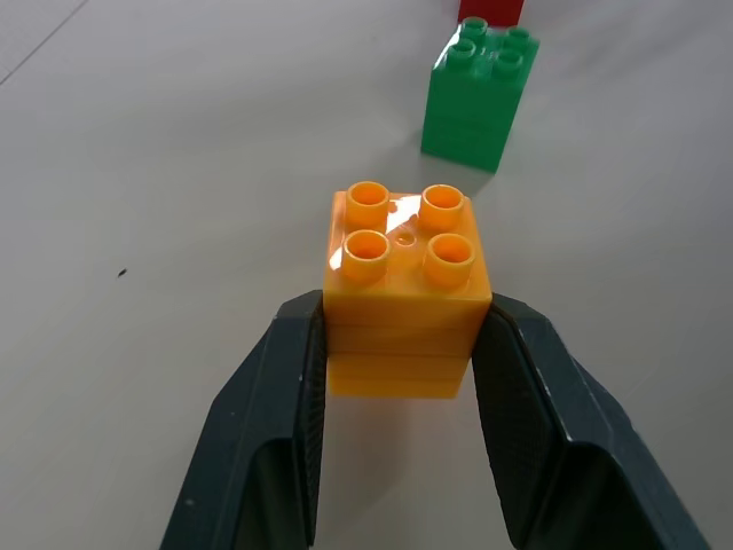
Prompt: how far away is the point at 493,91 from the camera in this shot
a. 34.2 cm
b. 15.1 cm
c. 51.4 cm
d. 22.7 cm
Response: b

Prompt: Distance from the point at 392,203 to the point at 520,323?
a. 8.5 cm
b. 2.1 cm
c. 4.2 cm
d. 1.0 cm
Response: c

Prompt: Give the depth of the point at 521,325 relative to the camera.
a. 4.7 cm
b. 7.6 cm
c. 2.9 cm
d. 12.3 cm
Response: b

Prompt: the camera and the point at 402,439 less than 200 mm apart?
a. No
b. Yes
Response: b

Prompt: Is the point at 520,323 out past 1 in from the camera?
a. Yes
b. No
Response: a

